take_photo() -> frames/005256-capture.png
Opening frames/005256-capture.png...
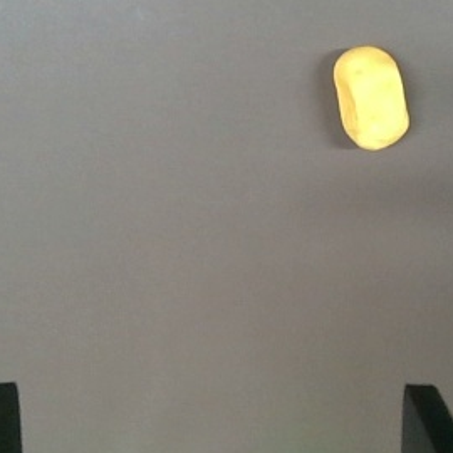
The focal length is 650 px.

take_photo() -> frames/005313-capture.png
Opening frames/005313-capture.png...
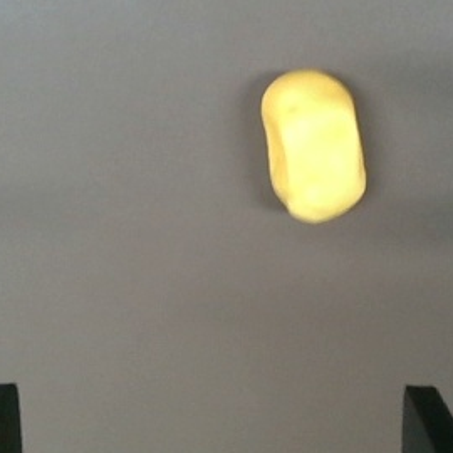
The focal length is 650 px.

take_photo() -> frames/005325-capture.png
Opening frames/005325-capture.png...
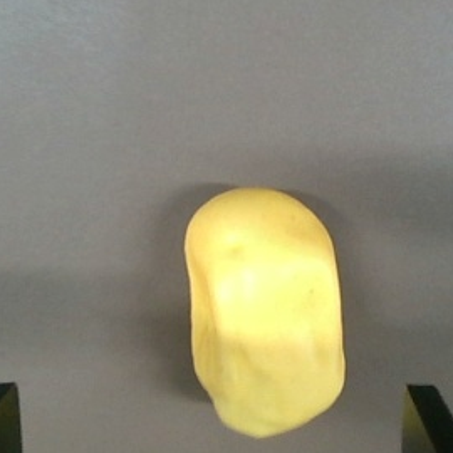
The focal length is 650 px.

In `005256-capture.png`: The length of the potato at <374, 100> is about 9.2 cm.
